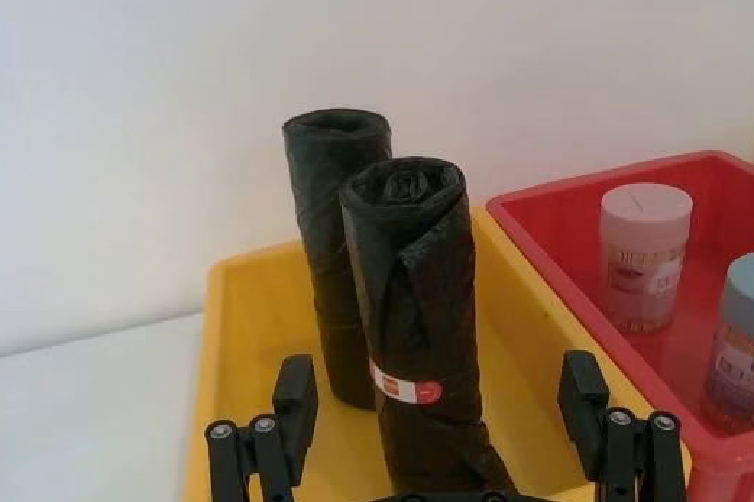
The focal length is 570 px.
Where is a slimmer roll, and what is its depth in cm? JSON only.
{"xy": [404, 206], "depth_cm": 17.0}
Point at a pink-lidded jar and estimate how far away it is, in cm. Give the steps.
Position in the image: (646, 214)
Edge pixels: (646, 184), (646, 332)
Span in pixels = 332 - 184 = 148 px
True span: about 9.1 cm
Distance from the camera = focal length * true span / span in pixels = 570 * 9.1 / 148 = 35.0 cm
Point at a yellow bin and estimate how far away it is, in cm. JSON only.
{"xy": [259, 323], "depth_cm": 39.4}
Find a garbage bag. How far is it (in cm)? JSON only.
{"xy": [330, 142], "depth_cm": 24.2}
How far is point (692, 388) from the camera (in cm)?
32.4
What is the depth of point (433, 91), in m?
0.39
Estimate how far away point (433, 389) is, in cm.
20.3
